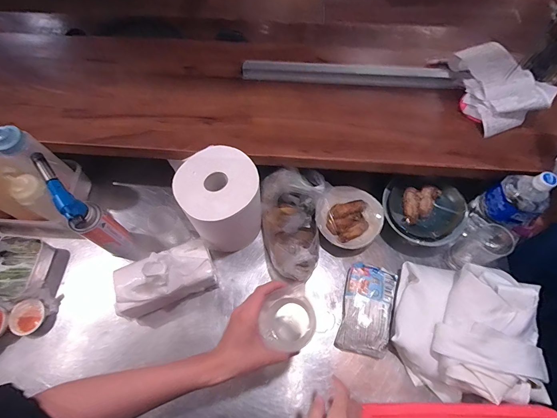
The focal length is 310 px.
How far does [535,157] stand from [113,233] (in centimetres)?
85.9

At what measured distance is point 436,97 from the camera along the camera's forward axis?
2.294ft

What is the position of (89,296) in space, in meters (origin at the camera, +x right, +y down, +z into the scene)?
(-0.457, 0.212, 0.718)

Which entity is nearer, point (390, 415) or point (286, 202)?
point (390, 415)

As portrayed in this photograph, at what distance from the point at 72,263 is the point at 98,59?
1.724 ft

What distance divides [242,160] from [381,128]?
29.3cm

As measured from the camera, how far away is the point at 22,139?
1.926 feet

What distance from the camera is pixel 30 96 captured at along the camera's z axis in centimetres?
71.2

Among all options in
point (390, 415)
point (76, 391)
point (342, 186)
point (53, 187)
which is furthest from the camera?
point (342, 186)

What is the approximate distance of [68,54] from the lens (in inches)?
32.66

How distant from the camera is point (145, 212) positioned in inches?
30.26

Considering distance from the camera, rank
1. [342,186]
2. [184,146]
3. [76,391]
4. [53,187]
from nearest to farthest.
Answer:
1. [76,391]
2. [53,187]
3. [184,146]
4. [342,186]

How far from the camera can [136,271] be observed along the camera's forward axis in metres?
0.603

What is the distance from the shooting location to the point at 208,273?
24.34 inches

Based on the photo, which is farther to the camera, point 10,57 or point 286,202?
point 10,57

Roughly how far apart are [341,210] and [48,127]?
0.673 metres

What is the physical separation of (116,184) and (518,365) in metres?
0.936

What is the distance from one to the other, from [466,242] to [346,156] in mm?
324

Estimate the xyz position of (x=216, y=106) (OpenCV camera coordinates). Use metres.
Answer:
(-0.137, -0.225, 0.687)

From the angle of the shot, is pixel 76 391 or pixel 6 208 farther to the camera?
pixel 6 208

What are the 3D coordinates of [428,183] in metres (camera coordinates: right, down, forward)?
(0.329, -0.055, 0.711)

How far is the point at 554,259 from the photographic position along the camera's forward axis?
71.0 centimetres

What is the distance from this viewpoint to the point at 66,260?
2.356 ft
